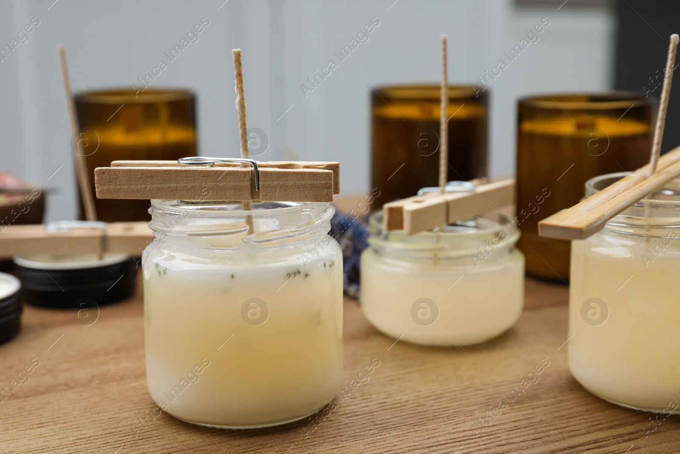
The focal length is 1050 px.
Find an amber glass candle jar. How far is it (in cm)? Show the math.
Position in the image: (572, 160)
Endpoints: (520, 248), (614, 92)
Span in the image = sqrt((614 - 520)**2 + (248 - 92)**2) = 182 px
True span ~ 7.8 cm
Distance from the camera = focal length * true span / span in the image = 1050 * 7.8 / 182 = 45.0 cm
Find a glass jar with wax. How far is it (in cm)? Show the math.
Position in the image: (242, 312)
Endpoints: (238, 204), (246, 426)
Span in the image = sqrt((246 - 238)**2 + (426 - 204)**2) = 222 px
True span ~ 6.9 cm
Distance from the camera = focal length * true span / span in the image = 1050 * 6.9 / 222 = 32.6 cm
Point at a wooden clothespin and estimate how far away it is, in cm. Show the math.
Position in the image: (221, 173)
Endpoints: (94, 178), (339, 171)
Span in the image = sqrt((339 - 94)**2 + (178 - 171)**2) = 245 px
True span ~ 7.4 cm
Distance from the camera = focal length * true span / span in the image = 1050 * 7.4 / 245 = 31.7 cm
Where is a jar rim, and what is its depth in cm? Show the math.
Position in the image: (239, 220)
Endpoints: (151, 220), (330, 218)
Span in the image = sqrt((330 - 151)**2 + (220 - 218)**2) = 179 px
True span ~ 5.6 cm
Distance from the camera = focal length * true span / span in the image = 1050 * 5.6 / 179 = 32.8 cm
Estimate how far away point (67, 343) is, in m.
0.396
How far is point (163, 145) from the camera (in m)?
0.479
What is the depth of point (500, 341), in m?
0.400
